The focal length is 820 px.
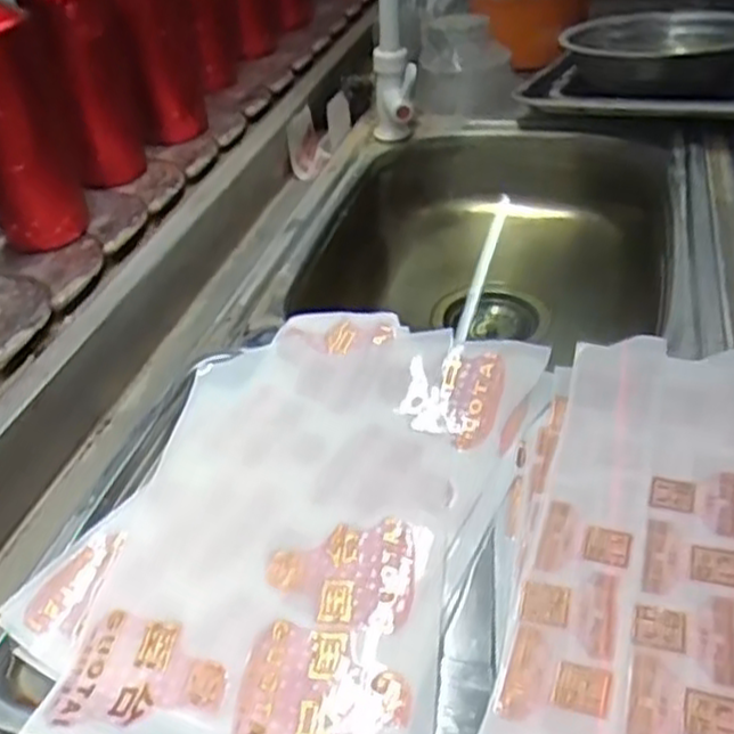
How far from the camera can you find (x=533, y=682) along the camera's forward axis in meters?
0.365

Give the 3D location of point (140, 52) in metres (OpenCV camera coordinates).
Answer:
(-0.226, -0.314, 0.805)

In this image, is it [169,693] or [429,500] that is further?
[429,500]

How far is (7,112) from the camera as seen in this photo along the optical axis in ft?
2.020

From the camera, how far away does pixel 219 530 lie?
455 mm

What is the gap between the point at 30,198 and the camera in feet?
2.187

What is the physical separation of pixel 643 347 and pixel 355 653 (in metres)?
0.256

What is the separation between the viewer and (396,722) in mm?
353

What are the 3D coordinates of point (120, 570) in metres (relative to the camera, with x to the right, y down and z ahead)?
(-0.131, 0.108, 0.429)

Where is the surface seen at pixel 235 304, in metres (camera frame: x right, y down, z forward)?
(-0.102, -0.048, 0.631)

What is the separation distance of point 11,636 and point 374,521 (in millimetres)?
194

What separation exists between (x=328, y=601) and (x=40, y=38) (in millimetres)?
521

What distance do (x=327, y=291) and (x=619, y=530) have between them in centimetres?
62.8

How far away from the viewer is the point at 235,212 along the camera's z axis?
745 millimetres

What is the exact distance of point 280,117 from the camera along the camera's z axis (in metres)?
0.866

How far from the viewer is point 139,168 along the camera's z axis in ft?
2.649

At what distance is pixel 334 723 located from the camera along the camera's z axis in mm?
354

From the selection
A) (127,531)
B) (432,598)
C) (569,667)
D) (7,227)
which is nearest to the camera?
(569,667)

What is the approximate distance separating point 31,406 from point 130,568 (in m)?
0.147

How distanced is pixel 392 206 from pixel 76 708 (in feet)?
2.267

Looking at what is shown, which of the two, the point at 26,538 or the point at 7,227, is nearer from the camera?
the point at 26,538

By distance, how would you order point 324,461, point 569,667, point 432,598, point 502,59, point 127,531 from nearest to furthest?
point 569,667, point 432,598, point 127,531, point 324,461, point 502,59

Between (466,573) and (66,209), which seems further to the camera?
(66,209)
